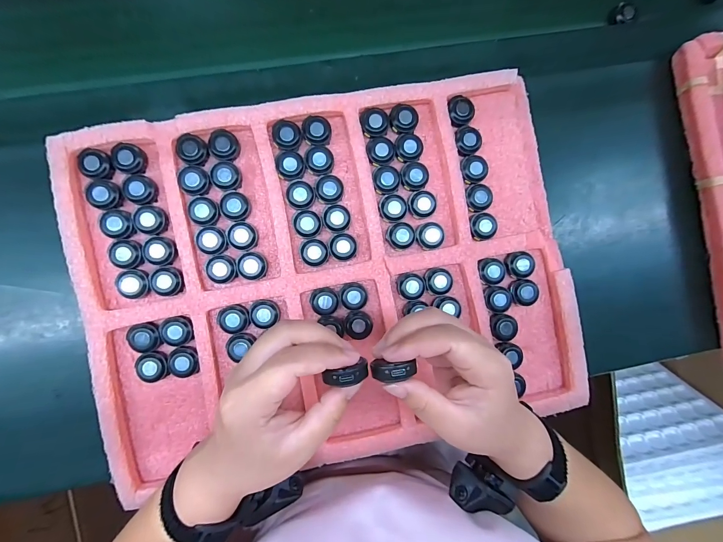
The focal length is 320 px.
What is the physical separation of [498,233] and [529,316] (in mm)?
100

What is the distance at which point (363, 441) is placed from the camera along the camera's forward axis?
1.088ft

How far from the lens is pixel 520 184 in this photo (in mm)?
361

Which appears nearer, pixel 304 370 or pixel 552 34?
pixel 304 370

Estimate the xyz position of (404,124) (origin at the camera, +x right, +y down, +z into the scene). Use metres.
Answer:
(0.046, -0.154, 0.339)

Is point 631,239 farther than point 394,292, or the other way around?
point 631,239

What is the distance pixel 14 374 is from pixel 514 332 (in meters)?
0.53

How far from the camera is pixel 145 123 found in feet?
1.04

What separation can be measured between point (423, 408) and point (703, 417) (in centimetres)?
92.5

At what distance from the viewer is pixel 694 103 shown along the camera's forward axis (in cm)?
36.8

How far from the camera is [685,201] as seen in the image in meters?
0.40

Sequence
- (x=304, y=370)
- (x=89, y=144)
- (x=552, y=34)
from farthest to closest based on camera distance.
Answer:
(x=552, y=34) → (x=89, y=144) → (x=304, y=370)

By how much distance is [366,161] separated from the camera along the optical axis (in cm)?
33.5

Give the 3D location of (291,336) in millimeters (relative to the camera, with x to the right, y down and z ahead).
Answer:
(-43, 40, 197)

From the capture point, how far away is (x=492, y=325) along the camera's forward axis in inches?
13.72

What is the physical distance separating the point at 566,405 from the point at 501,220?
0.706 feet

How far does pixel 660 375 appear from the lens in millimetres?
820

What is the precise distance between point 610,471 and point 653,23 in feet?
2.02

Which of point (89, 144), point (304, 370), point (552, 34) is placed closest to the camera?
point (304, 370)

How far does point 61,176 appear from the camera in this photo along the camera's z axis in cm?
31.0

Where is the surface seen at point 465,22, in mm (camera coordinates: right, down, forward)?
(122, -291, 376)

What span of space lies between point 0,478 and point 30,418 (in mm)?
68

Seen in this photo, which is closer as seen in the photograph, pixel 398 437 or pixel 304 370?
pixel 304 370
